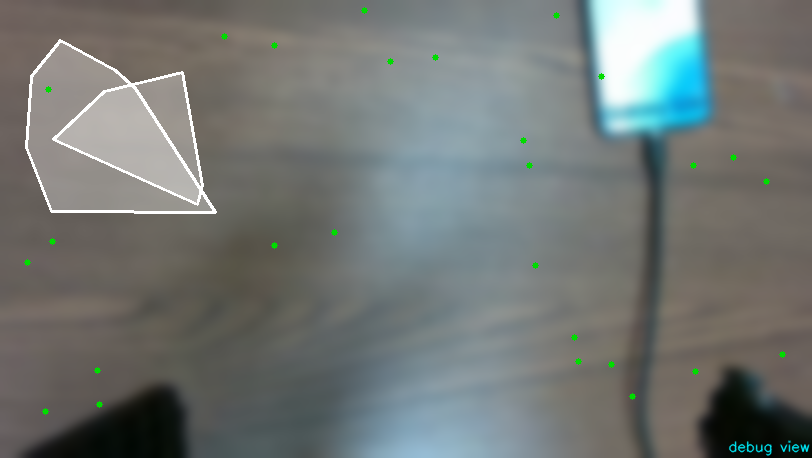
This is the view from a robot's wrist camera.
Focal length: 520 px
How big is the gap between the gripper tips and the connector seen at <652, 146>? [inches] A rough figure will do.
11 in.
